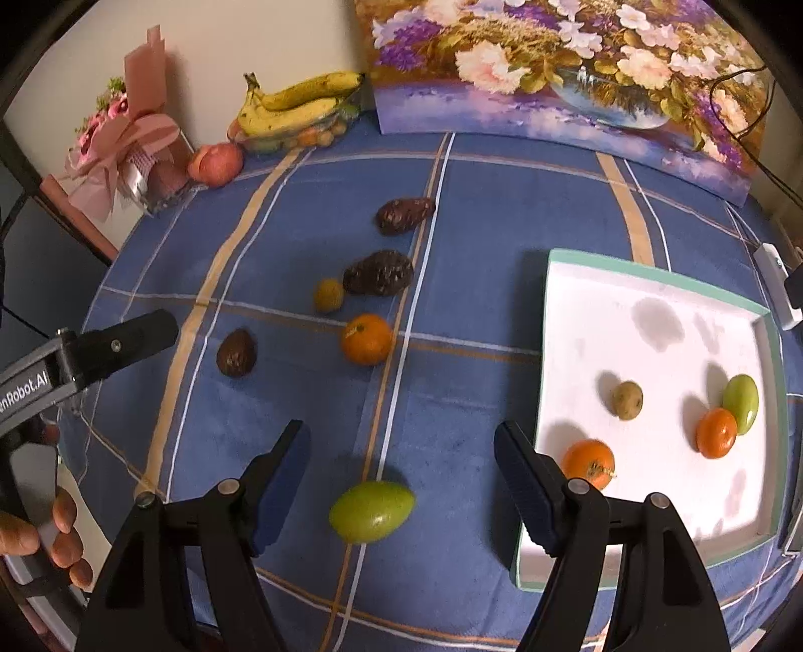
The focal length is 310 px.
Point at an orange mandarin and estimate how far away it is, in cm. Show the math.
Location: (367, 339)
Edge pixels: (358, 364), (375, 314)
Span in pixels = sqrt((375 - 358)**2 + (364 - 314)**2) = 53 px
Physical span ~ 3.7 cm
Distance from the camera = focal length * physical span / span in pixels = 310 * 3.7 / 53 = 21.6 cm
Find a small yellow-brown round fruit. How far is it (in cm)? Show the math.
Location: (329, 295)
Edge pixels: (329, 278), (329, 313)
Span in pixels = 313 - 278 = 35 px
Physical span ~ 2.8 cm
Distance from the camera = focal length * physical span / span in pixels = 310 * 2.8 / 35 = 24.8 cm
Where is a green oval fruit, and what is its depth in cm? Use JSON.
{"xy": [372, 510], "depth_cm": 15.6}
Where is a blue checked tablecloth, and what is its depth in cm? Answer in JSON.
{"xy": [477, 211], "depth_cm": 26.4}
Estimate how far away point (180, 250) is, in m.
0.346
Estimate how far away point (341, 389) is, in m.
0.223
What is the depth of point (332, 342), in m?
0.240
